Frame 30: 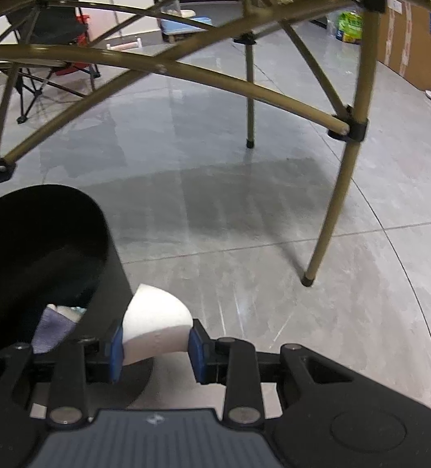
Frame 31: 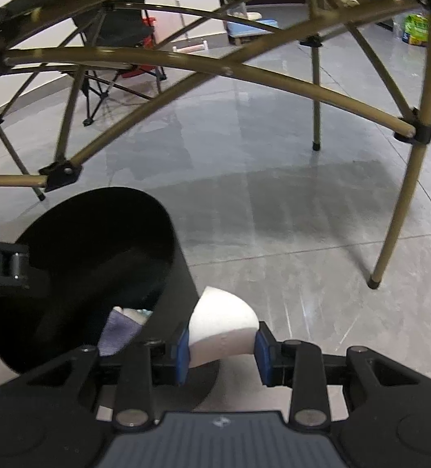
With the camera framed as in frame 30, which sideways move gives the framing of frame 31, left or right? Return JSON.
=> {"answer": "left"}
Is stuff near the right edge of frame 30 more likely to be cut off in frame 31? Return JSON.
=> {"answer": "yes"}
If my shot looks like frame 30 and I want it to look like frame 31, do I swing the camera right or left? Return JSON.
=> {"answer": "left"}
